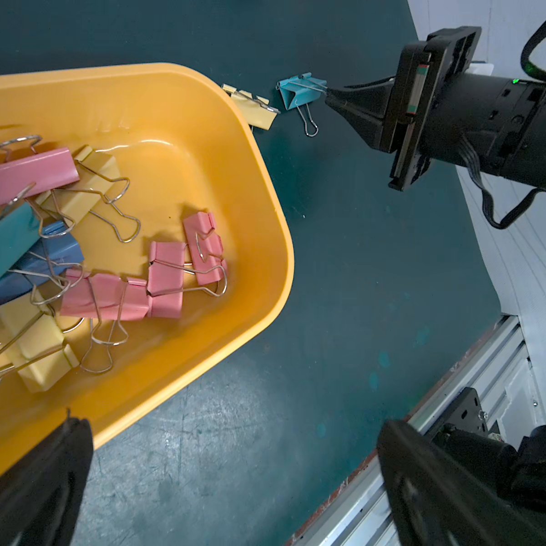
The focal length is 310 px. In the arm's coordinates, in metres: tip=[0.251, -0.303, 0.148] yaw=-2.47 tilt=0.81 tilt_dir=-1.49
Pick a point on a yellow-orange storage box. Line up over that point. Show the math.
Yellow-orange storage box: pixel (182, 118)
Where the gripper would land: (167, 393)
Offset right in the image ≈ 0.014 m
Offset up in the image ≈ 0.165 m
Image right, in the arm's axes = (cos(yaw), sin(yaw)) = (cos(-2.47), sin(-2.47)) = (-0.783, -0.622)
Image up, in the arm's axes = (-sin(yaw), cos(yaw)) = (0.622, -0.783)
Move = offset right * image right + offset up * image up = 0.014 * (-0.783, -0.622) + 0.165 * (0.622, -0.783) = (0.092, -0.138) m
Target = tip + move = (0.251, -0.303) + (0.092, -0.138) = (0.343, -0.441) m
Distance to move = sqrt(0.092^2 + (-0.138)^2) = 0.166 m
Lined up before the move (within 0.02 m)? 0.166 >= 0.02, so no
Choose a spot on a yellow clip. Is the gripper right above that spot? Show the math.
Yellow clip: pixel (253, 109)
Where the gripper would land: (167, 393)
Offset right in the image ≈ 0.083 m
Offset up in the image ≈ 0.205 m
Image right, in the arm's axes = (cos(yaw), sin(yaw)) = (cos(-2.47), sin(-2.47)) = (-0.783, -0.622)
Image up, in the arm's axes = (-sin(yaw), cos(yaw)) = (0.622, -0.783)
Move = offset right * image right + offset up * image up = 0.083 * (-0.783, -0.622) + 0.205 * (0.622, -0.783) = (0.063, -0.212) m
Target = tip + move = (0.251, -0.303) + (0.063, -0.212) = (0.314, -0.515) m
Distance to move = sqrt(0.063^2 + (-0.212)^2) = 0.221 m
Lined up (within 0.02 m)? 0.221 >= 0.02, so no
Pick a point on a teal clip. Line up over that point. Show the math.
Teal clip: pixel (297, 92)
Where the gripper would land: (167, 393)
Offset right in the image ≈ 0.137 m
Offset up in the image ≈ 0.243 m
Image right, in the arm's axes = (cos(yaw), sin(yaw)) = (cos(-2.47), sin(-2.47)) = (-0.783, -0.622)
Image up, in the arm's axes = (-sin(yaw), cos(yaw)) = (0.622, -0.783)
Move = offset right * image right + offset up * image up = 0.137 * (-0.783, -0.622) + 0.243 * (0.622, -0.783) = (0.044, -0.275) m
Target = tip + move = (0.251, -0.303) + (0.044, -0.275) = (0.295, -0.578) m
Distance to move = sqrt(0.044^2 + (-0.275)^2) = 0.278 m
Lined up before the move (within 0.02 m)? 0.278 >= 0.02, so no
